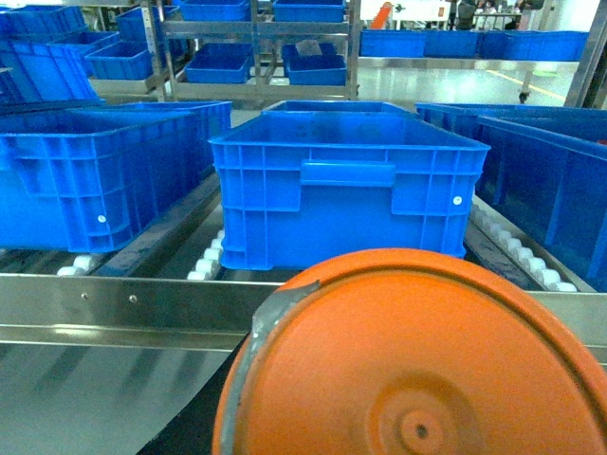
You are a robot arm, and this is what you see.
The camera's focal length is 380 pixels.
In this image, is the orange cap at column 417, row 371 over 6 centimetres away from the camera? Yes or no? Yes
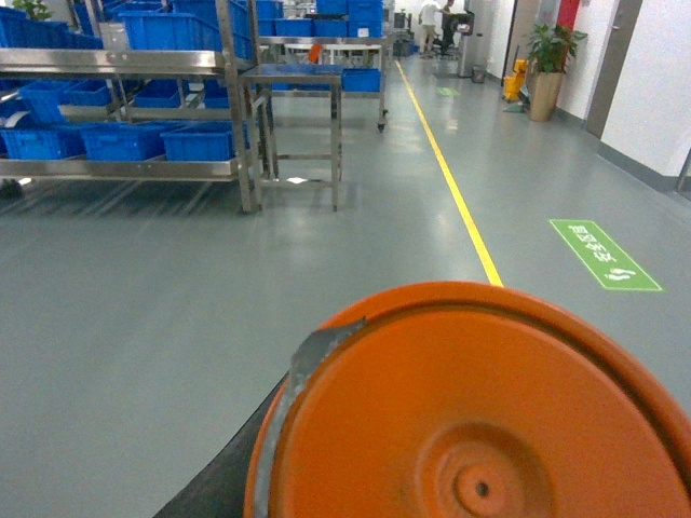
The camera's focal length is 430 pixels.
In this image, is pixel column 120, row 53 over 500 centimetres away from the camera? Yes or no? No
